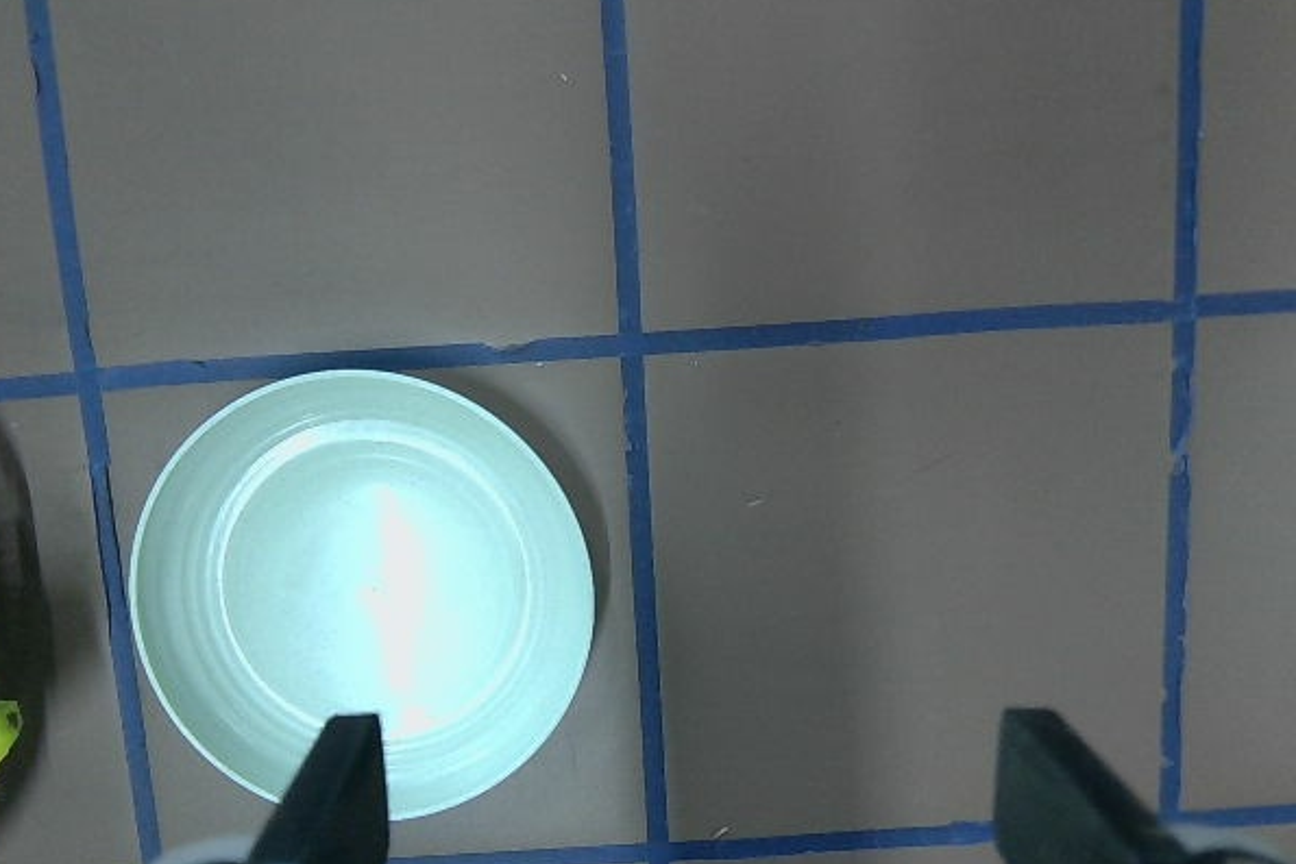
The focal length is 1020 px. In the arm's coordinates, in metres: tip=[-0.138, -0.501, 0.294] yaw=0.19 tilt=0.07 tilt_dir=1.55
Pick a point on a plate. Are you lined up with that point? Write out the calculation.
Plate: at (353, 545)
Going straight down, the gripper lands at: (647, 485)
Error right in the picture ≈ -0.131 m
Error up in the picture ≈ -0.024 m
Picture right, in the arm's axes = (cos(yaw), sin(yaw)) = (cos(0.19), sin(0.19)) = (0.982, 0.189)
Picture up, in the arm's axes = (-sin(yaw), cos(yaw)) = (-0.189, 0.982)
Move = error right · picture right + error up · picture up = -0.131 · (0.982, 0.189) + (-0.024) · (-0.189, 0.982) = (-0.124, -0.048) m
New position = tip + move = (-0.138, -0.501) + (-0.124, -0.048) = (-0.262, -0.549) m
Distance to move = √((-0.124)² + (-0.048)²) = 0.133 m
Lined up (within 0.02 m)? 0.133 ≥ 0.02, so no
